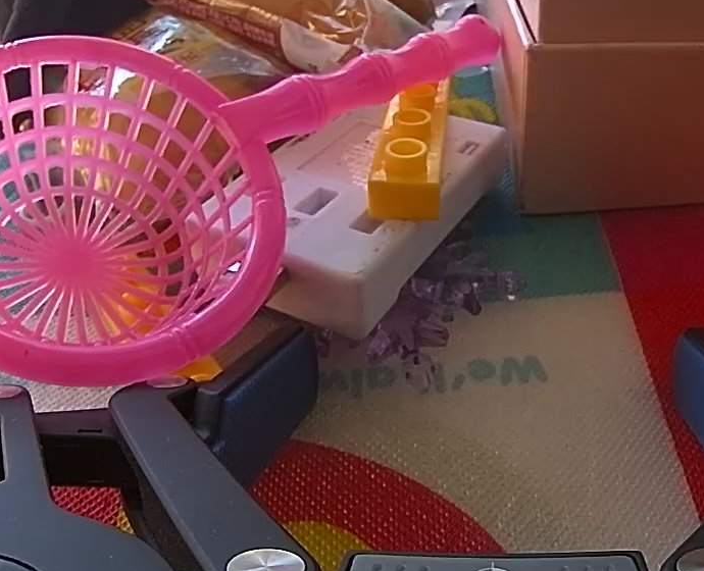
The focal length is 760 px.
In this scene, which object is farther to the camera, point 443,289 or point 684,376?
point 443,289

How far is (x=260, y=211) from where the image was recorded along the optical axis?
15.0 cm

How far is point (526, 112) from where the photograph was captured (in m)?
0.178

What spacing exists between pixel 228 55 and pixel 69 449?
0.144 meters

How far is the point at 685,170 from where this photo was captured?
191mm

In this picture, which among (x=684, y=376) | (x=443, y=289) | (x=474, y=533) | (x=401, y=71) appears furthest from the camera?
(x=443, y=289)

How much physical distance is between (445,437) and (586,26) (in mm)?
99

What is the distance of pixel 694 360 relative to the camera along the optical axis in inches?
4.86

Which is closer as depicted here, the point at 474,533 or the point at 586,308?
the point at 474,533

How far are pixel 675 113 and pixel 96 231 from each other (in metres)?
0.142

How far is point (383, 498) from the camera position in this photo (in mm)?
160

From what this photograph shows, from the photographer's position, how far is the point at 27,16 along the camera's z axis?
0.731 ft

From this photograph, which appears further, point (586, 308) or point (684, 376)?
point (586, 308)

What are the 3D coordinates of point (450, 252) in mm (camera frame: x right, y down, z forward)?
(27, -9, 210)

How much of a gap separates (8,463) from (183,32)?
167mm

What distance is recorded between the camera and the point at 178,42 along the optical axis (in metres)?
0.217

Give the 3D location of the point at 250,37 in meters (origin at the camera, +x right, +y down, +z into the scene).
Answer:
(-0.030, -0.069, 0.210)

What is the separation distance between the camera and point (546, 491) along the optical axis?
0.158m

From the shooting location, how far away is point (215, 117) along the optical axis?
0.154 meters

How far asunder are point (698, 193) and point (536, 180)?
4.8 cm

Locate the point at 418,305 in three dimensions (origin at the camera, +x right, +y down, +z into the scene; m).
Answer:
(0.017, 0.005, 0.198)

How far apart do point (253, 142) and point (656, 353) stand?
107mm

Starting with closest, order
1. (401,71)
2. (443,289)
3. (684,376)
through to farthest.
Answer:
1. (684,376)
2. (401,71)
3. (443,289)
